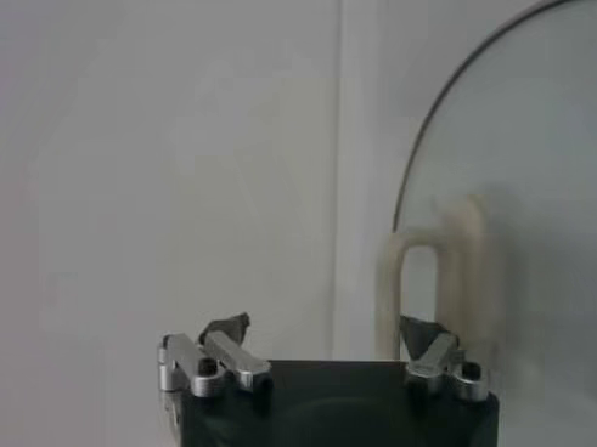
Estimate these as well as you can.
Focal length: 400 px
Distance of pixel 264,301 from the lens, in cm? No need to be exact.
In this image, the depth of pixel 264,301 is roughly 55 cm.
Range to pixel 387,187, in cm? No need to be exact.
Pixel 387,187 appears at a camera distance of 36 cm.
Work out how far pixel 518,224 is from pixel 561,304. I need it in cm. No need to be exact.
In the real scene, pixel 518,224 and pixel 561,304 are separated by 7 cm, point to point.
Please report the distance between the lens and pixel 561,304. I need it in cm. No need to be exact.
Pixel 561,304 has a depth from the camera of 17 cm.
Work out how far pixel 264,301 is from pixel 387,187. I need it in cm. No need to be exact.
The real-world distance between pixel 264,301 and pixel 387,187 is approximately 26 cm.
